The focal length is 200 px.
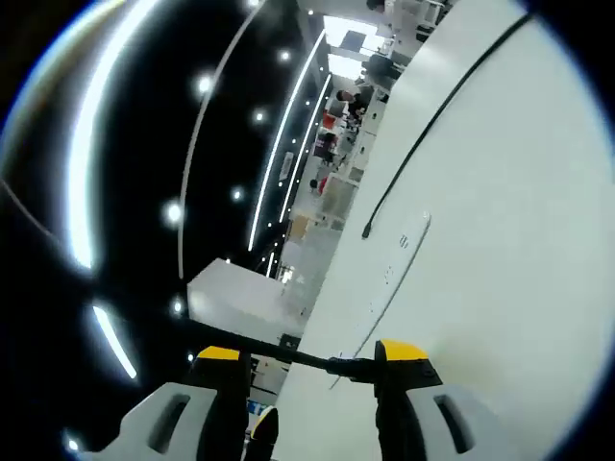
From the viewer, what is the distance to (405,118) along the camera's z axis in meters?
0.339

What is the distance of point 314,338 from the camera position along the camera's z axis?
642 millimetres

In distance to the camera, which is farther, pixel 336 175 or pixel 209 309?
pixel 209 309

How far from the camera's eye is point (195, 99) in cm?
184.8

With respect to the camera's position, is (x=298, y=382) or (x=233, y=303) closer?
(x=298, y=382)

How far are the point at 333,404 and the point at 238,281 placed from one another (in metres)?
3.126

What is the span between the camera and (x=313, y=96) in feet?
13.706

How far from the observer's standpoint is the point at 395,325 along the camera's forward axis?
0.177 meters

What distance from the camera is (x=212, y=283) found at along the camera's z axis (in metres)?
2.838

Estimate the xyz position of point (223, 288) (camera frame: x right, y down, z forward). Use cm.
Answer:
(-131.6, 69.7, 282.5)

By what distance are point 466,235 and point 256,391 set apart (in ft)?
27.351

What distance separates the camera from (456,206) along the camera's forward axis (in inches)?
5.24

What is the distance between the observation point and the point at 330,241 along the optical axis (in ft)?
3.736

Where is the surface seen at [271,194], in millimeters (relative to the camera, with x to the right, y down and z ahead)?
(-896, -1110, 4534)

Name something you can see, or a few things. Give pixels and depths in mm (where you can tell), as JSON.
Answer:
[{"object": "strip", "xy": [399, 259], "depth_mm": 218}, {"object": "USB plug", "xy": [351, 365]}]

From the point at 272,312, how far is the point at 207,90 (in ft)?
10.220

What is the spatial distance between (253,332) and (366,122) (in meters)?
3.063

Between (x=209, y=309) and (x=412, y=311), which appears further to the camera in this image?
(x=209, y=309)
